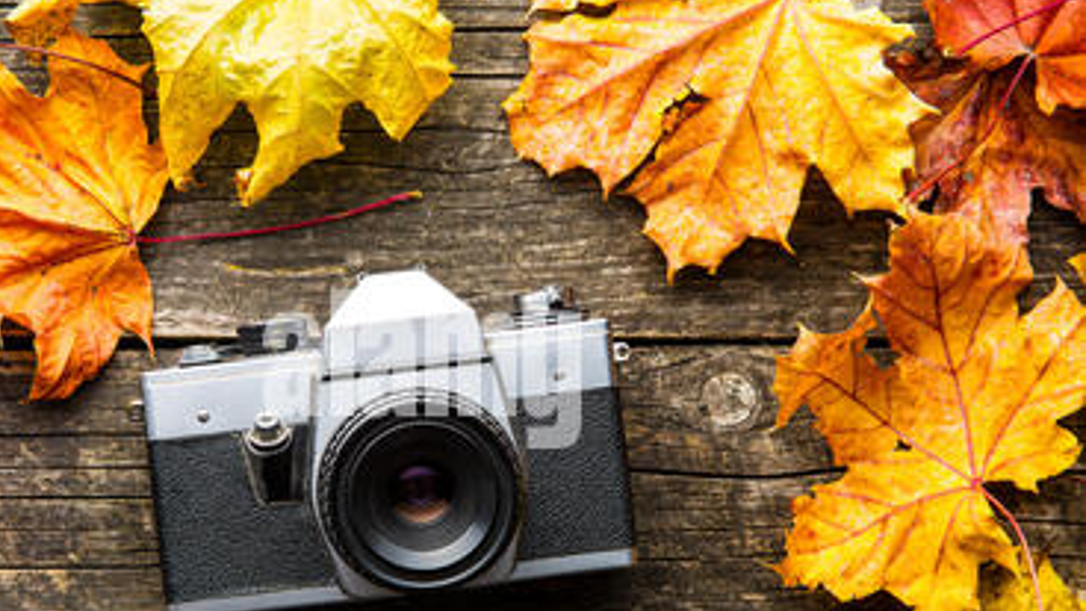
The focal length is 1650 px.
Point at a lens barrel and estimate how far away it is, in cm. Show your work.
Location: (420, 491)
Edge pixels: (317, 500), (520, 482)
Apparent span = sqrt((520 - 317)^2 + (500 - 482)^2) = 204 px
Real span ≈ 5.8 cm
Distance = focal length * real span / apparent span = 1650 * 5.8 / 204 = 46.9 cm
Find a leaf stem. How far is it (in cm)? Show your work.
Location: (281, 225)
Edge pixels: (140, 243), (420, 199)
Apparent span = sqrt((420 - 140)^2 + (243 - 199)^2) = 283 px
Real span ≈ 9.1 cm
Distance = focal length * real span / apparent span = 1650 * 9.1 / 283 = 53.1 cm
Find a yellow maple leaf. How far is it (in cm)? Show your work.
Location: (934, 420)
Edge pixels: (866, 594), (998, 243)
Apparent span = sqrt((998 - 866)^2 + (594 - 243)^2) = 375 px
Real span ≈ 11.2 cm
Distance = focal length * real span / apparent span = 1650 * 11.2 / 375 = 49.3 cm
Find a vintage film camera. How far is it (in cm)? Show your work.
Location: (391, 453)
Edge pixels: (154, 488), (615, 423)
Apparent span = sqrt((615 - 154)^2 + (488 - 423)^2) = 466 px
Real span ≈ 13.5 cm
Distance = focal length * real span / apparent span = 1650 * 13.5 / 466 = 47.8 cm
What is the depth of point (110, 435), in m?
0.525
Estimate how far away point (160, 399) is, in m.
0.481
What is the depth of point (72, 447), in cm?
52.6
